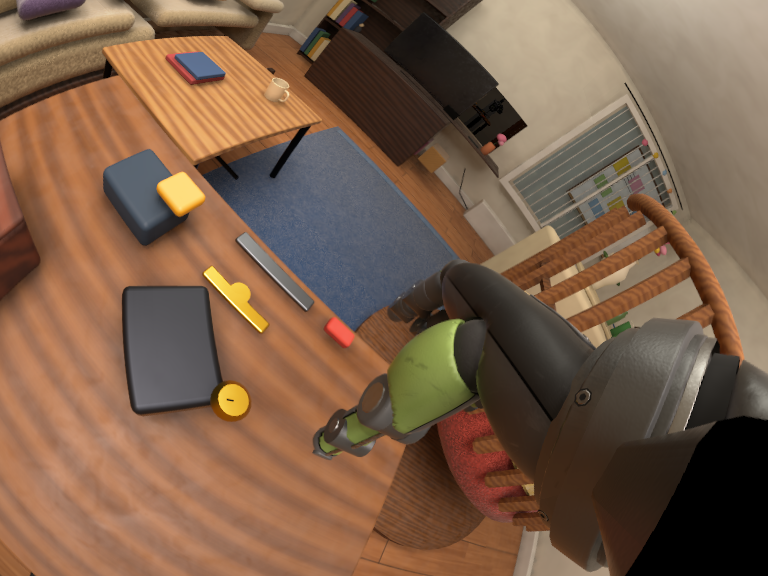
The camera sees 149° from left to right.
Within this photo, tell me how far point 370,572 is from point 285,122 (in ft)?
6.778

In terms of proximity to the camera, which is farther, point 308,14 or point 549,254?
point 308,14

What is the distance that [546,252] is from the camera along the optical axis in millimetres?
1009

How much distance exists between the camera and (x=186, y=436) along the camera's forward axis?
25.2 centimetres

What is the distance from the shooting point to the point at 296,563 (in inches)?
9.69

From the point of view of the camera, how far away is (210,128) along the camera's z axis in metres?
0.803

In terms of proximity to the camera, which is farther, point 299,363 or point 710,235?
point 710,235

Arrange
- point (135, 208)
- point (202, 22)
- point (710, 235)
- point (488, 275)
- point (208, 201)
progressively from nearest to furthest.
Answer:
1. point (488, 275)
2. point (135, 208)
3. point (208, 201)
4. point (202, 22)
5. point (710, 235)

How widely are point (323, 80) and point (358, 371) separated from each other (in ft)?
9.963

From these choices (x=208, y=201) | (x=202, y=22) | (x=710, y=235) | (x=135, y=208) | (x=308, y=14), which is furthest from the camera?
(x=308, y=14)

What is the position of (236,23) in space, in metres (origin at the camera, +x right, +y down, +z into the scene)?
(-1.130, -2.026, 1.400)

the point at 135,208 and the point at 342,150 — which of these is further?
the point at 342,150

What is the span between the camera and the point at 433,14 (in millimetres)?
2156

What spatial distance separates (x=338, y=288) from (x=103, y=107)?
4.409 ft

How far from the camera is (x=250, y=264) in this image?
0.412 meters

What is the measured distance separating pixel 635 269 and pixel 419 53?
3.631 metres

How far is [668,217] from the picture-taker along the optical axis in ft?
1.762

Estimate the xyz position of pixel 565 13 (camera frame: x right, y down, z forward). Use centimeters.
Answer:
(198.3, -299.9, 175.4)

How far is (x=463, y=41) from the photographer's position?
2.422 metres

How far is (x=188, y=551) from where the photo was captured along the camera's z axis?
178 mm

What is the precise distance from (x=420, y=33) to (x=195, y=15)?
6.840ft

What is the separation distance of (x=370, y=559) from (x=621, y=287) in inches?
150.89

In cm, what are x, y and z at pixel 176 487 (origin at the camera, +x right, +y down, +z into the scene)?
(-22.8, 21.9, 21.4)
